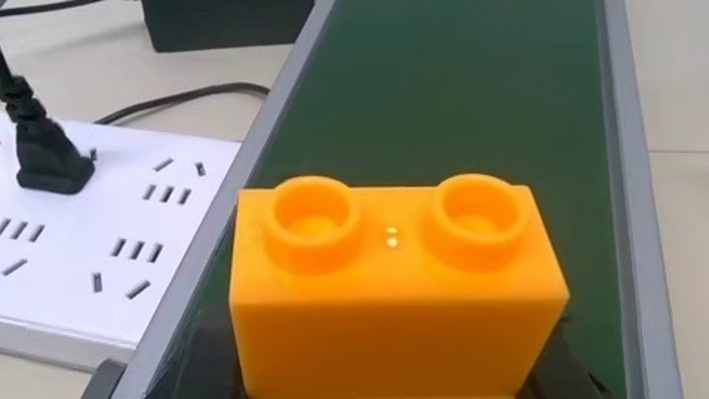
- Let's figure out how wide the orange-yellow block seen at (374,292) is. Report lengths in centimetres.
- Around 2.5 centimetres
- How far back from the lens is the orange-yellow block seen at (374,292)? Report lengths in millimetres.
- Around 62 millimetres
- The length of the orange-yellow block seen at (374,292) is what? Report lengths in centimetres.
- Around 3.6 centimetres
